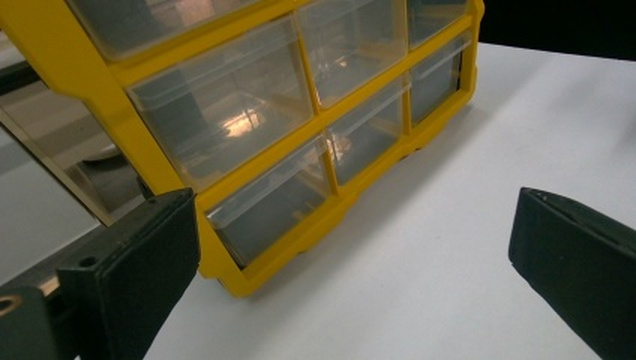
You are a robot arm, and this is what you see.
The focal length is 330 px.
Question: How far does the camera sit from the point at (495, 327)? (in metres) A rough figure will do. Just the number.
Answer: 0.23

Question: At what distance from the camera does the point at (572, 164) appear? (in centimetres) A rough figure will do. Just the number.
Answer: 33

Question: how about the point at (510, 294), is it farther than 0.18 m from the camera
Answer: Yep

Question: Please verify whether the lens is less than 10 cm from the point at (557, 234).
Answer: Yep

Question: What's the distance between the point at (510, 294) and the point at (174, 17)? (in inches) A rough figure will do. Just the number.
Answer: 12

